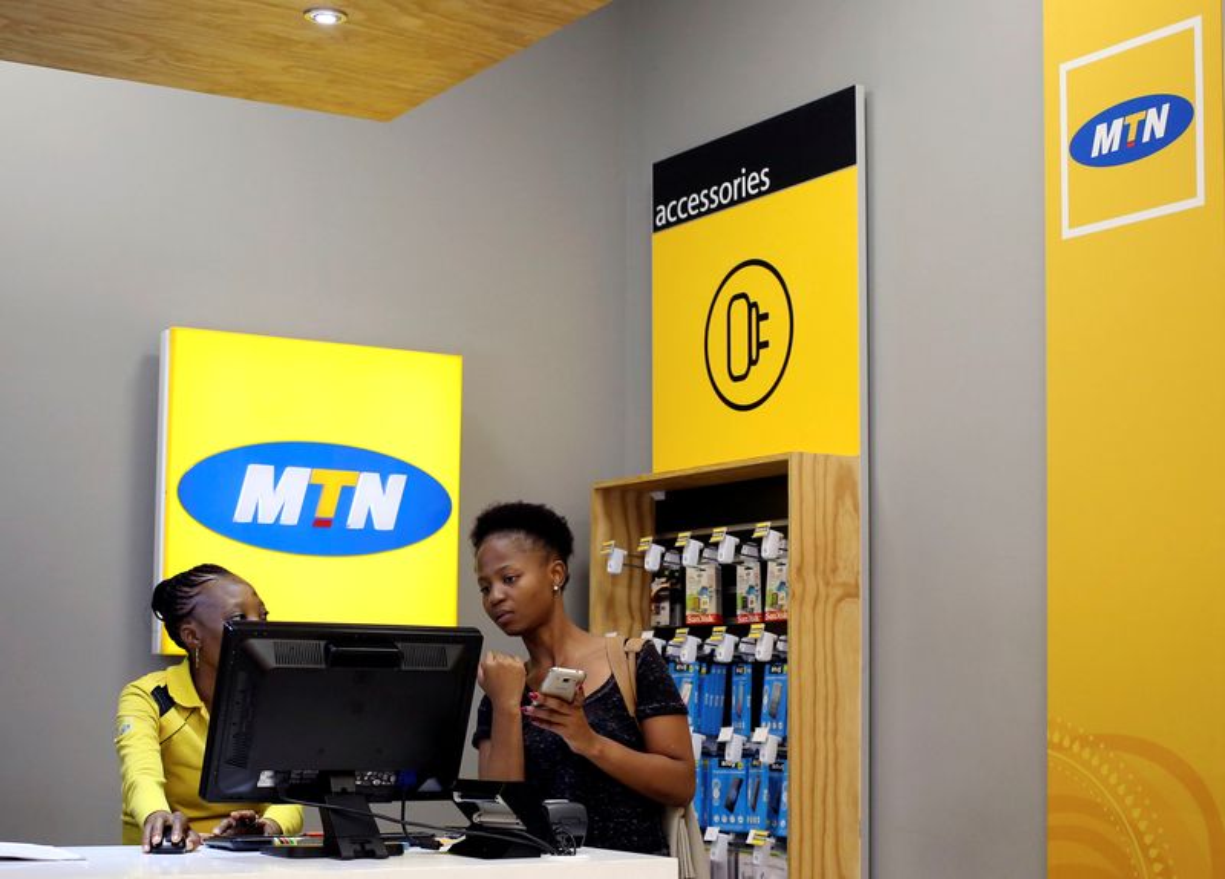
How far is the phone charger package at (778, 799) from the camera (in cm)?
512.5
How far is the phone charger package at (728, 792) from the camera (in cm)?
532.4
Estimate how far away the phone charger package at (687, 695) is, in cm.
555.9
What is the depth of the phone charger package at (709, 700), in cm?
546.5
